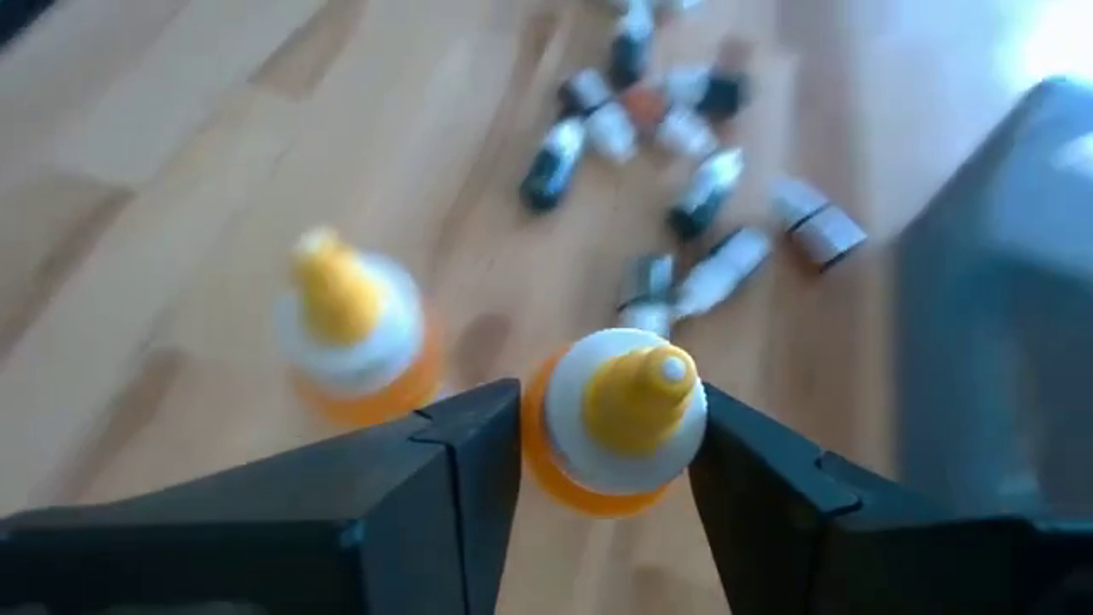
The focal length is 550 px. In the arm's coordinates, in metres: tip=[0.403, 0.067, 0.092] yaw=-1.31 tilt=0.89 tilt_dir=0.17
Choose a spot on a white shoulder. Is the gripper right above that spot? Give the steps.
White shoulder: at (584, 441)
Going straight down, the gripper lands at: (609, 401)
Error right in the picture ≈ -0.007 m
Error up in the picture ≈ -0.012 m
Picture right, in the arm's axes = (cos(yaw), sin(yaw)) = (cos(-1.31), sin(-1.31)) = (0.258, -0.966)
Picture up, in the arm's axes = (-sin(yaw), cos(yaw)) = (0.966, 0.258)
Move = error right × picture right + error up × picture up = -0.007 × (0.258, -0.966) + (-0.012) × (0.966, 0.258) = (-0.013, 0.004) m
Target = tip + move = (0.403, 0.067) + (-0.013, 0.004) = (0.390, 0.071) m
Distance to move = √((-0.013)² + 0.004²) = 0.014 m
Lined up (within 0.02 m)? 0.014 < 0.02, so yes
